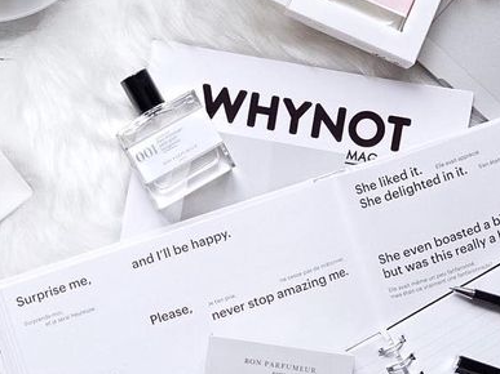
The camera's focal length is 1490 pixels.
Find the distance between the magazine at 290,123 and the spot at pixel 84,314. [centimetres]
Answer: 17.5 centimetres.
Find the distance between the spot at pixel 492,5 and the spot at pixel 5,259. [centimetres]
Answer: 34.2 centimetres.
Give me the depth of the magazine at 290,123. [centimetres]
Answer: 93.9 centimetres.
